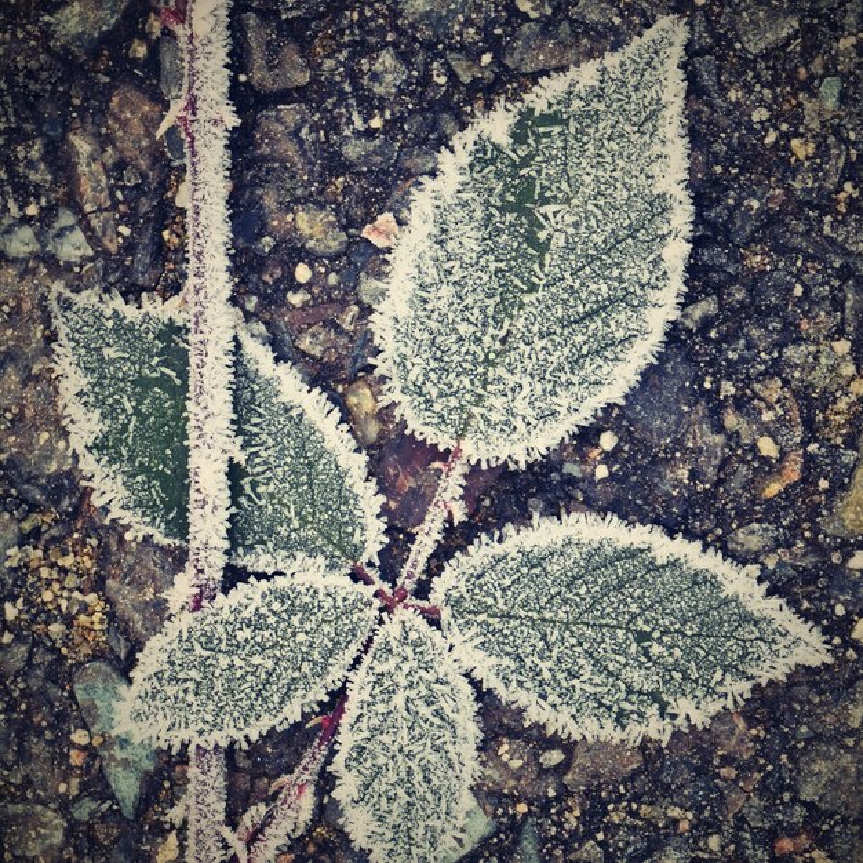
How far should the jaws open to grab the pebble at (x=101, y=725)? In cm, please. Tell me briefly.
Answer:
It's about 1.0 centimetres across.
length the pebble at (x=101, y=725) please
In cm, please. Tell me briefly.
Answer:
It comes to about 2.0 centimetres.
How far away does the thorny stem at (x=292, y=792) sit from the point where this was shot? In cm, please. Tell me briefly.
Answer:
About 14.7 centimetres from the camera.
